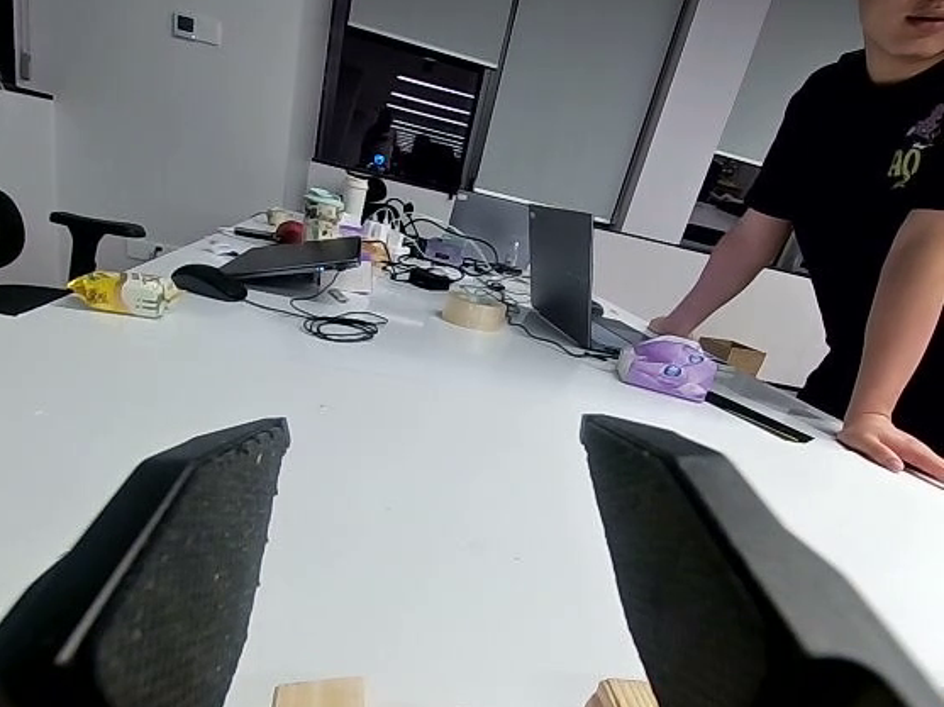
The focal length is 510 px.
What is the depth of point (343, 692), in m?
0.20
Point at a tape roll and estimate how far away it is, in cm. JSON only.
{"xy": [472, 309], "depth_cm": 88.4}
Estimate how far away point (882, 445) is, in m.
0.70
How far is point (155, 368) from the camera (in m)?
0.47
